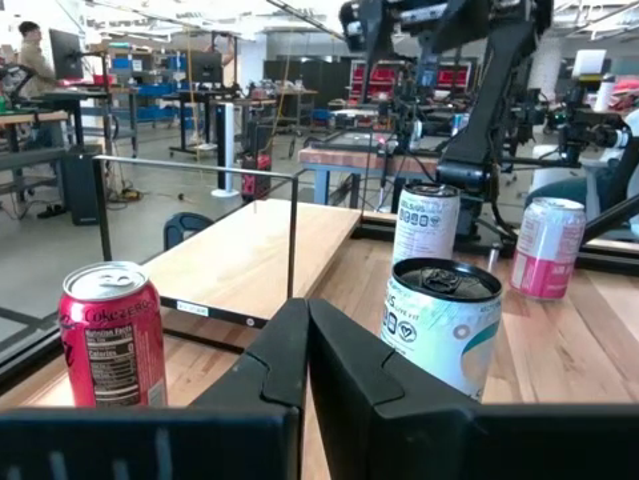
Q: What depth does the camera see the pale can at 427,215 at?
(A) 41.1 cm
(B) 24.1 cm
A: (A)
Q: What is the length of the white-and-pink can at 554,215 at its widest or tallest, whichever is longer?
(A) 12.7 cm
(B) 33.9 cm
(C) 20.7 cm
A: (A)
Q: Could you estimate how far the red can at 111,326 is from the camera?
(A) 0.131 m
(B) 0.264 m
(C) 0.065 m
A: (B)
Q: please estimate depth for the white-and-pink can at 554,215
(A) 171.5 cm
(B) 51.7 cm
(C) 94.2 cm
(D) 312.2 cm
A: (B)
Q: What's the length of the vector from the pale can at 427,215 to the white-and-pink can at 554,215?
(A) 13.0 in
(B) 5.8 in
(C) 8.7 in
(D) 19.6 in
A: (C)
